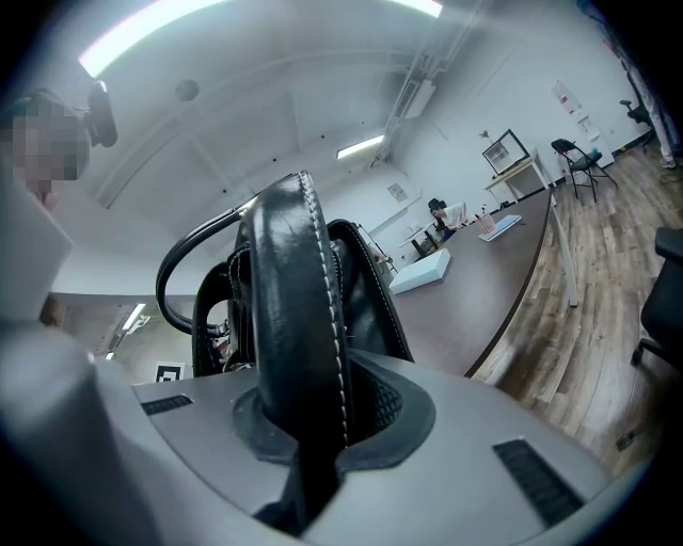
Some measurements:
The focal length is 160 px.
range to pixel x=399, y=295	3 feet.
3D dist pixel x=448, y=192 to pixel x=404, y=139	6 feet.
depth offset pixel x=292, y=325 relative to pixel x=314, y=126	-7 feet.
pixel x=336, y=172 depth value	13 feet.
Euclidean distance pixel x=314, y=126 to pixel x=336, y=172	5 feet.
